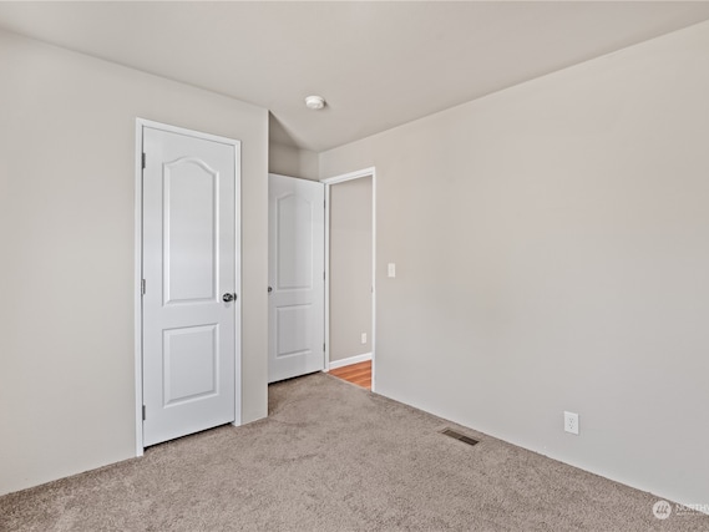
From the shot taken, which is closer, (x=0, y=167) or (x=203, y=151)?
(x=0, y=167)

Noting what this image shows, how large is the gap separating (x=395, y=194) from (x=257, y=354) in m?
1.77

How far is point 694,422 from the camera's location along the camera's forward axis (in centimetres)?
199

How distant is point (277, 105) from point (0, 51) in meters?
1.59

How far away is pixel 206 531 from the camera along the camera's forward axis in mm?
1780

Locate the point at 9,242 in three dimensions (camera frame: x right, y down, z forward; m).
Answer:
(-1.82, -0.12, 2.03)

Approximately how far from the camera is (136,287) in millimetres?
2434

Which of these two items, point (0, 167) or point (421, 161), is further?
point (421, 161)

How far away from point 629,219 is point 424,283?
146cm

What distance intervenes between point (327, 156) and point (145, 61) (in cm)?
210

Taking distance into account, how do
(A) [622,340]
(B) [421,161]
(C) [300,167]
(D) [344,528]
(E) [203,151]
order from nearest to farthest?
(D) [344,528]
(A) [622,340]
(E) [203,151]
(B) [421,161]
(C) [300,167]

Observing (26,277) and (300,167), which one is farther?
(300,167)

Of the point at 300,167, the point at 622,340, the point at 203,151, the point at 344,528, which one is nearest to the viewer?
the point at 344,528

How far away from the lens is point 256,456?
245 cm

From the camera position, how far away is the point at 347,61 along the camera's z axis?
2330mm

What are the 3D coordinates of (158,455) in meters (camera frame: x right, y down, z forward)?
(-1.23, 1.19, 2.45)

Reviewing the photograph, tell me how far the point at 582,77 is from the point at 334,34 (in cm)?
148

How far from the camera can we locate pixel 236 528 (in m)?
1.80

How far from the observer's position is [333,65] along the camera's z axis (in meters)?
2.37

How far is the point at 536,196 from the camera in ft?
8.42

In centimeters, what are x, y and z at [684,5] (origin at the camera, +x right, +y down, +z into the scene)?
(151, -119, 183)

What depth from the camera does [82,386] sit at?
2246 mm

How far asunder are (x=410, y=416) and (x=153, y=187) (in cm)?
249
